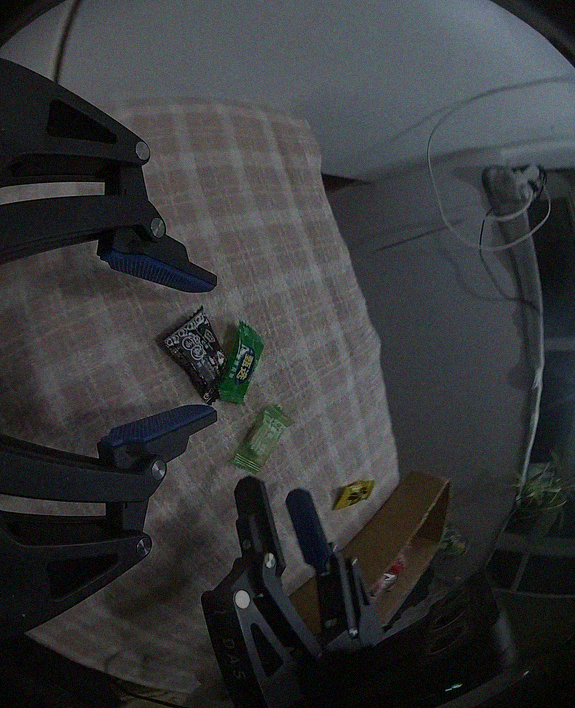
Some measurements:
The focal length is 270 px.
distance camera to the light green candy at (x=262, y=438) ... 168 mm.
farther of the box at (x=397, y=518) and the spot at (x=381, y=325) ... The spot at (x=381, y=325).
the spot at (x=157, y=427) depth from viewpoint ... 84 mm.
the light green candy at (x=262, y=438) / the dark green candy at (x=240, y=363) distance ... 53 mm.
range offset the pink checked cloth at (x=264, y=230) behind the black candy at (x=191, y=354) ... 38 mm.
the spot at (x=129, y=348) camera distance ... 121 mm.
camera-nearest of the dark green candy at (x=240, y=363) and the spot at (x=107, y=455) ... The spot at (x=107, y=455).
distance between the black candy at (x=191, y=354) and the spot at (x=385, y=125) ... 363 mm.
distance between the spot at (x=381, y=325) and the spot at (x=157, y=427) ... 658 mm.
